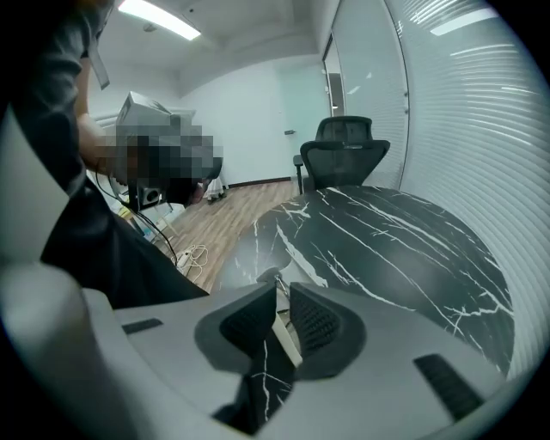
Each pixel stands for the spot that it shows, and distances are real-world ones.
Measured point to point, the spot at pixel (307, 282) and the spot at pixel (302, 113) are 275.5 cm apart.
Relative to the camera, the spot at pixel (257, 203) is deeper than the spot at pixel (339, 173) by 134.2 cm.
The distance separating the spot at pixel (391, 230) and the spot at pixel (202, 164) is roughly 41.9 cm.
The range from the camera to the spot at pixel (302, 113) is 200.3 cm.
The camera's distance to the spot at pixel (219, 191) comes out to 249.0 cm.
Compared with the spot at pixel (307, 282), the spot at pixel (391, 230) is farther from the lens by 5.4 cm.
